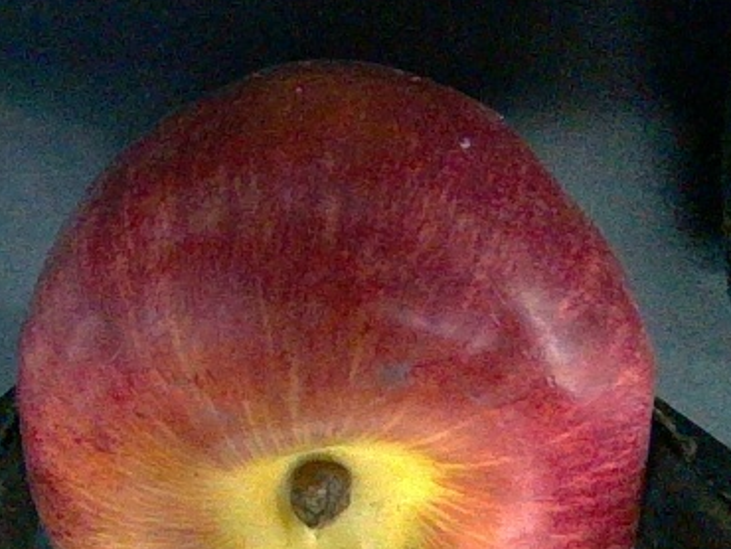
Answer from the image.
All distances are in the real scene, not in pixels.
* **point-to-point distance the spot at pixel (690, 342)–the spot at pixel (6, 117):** 13.5 centimeters
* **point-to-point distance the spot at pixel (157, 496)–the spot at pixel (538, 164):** 5.4 centimeters
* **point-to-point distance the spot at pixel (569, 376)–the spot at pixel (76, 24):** 10.1 centimeters
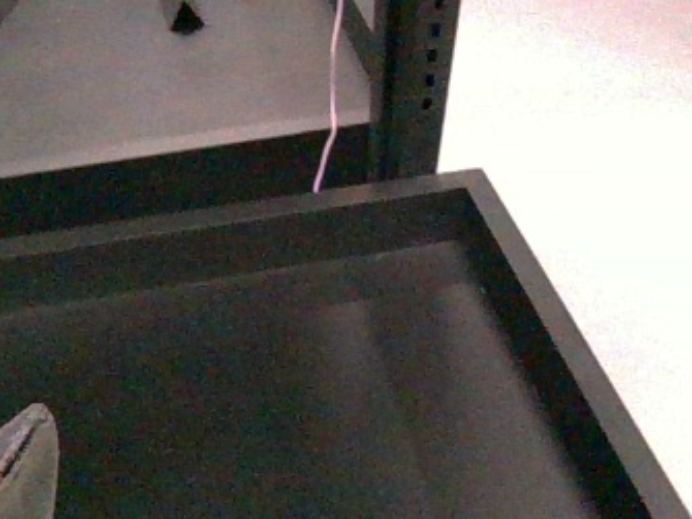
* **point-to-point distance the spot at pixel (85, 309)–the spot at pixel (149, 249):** 8.6 centimeters
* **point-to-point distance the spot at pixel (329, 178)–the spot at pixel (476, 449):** 35.5 centimeters
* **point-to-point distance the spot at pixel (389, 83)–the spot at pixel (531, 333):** 27.6 centimeters
